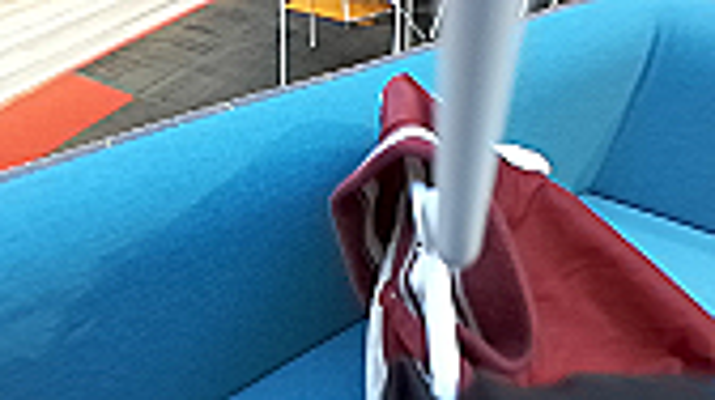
distance camera point column 589, row 82
Report lengths in metres. Answer in JSON.
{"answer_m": 0.568}
please estimate depth for point column 563, row 36
Report lengths in metres. Answer in JSON.
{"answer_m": 0.518}
Taking 1.1 meters as the threshold, is point column 542, row 36 beyond it from the camera? Answer in JSON.
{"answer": false}
